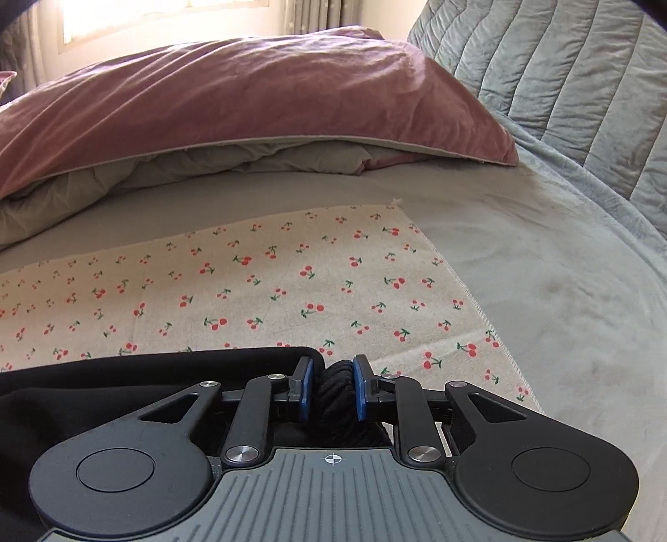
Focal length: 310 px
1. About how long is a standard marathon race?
A standard marathon is about 42.2 kilometres long.
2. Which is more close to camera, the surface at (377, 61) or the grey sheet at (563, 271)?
the grey sheet at (563, 271)
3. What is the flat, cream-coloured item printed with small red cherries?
A piece of cloth
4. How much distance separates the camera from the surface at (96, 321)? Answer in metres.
0.201 m
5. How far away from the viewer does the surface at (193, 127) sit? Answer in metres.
0.308 m
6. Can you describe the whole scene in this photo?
A gripper with dark jaws holds some black fabric in front of a bed with grey bedding. A cream cloth with a red cherry print lies on the bed, and a dusty pink pillow rests behind it. A bright window and a curtain are visible in the background.
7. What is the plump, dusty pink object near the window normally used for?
Resting the head on
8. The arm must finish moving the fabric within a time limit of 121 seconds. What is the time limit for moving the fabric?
121 seconds
